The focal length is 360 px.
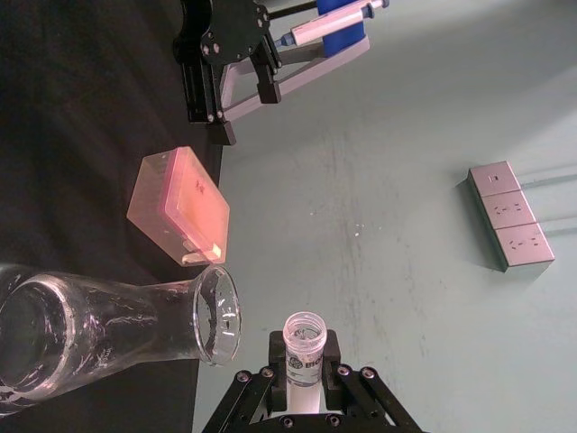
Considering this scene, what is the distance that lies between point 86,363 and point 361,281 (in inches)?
26.85

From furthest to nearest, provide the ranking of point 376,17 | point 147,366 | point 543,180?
point 376,17 > point 543,180 > point 147,366

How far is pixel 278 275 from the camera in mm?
844

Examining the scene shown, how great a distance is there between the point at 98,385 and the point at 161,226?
0.145 metres

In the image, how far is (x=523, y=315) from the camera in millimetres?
668

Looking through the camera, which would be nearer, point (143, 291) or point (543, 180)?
point (143, 291)

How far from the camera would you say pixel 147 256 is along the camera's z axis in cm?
36.0

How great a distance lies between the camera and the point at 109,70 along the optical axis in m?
0.340

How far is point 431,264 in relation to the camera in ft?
2.502

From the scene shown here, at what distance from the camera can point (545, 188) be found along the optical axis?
78.2 centimetres

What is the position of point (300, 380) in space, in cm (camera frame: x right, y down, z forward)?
(0.6, 6.9, 14.9)

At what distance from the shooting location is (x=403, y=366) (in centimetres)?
67.7

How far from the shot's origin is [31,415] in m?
0.220

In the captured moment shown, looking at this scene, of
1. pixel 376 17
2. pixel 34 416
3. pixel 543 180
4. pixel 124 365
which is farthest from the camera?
pixel 376 17

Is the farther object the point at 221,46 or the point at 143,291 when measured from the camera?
the point at 221,46

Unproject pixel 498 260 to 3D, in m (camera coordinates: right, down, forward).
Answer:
(0.438, 0.089, 0.732)

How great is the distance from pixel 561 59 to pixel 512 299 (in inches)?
27.97

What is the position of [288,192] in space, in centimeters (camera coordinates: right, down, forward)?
(0.1, -6.6, 95.4)

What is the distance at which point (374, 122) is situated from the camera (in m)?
0.999

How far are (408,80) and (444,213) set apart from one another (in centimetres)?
45.9

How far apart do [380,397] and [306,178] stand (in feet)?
2.799

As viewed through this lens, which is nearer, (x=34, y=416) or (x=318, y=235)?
(x=34, y=416)

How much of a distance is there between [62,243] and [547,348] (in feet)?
2.507
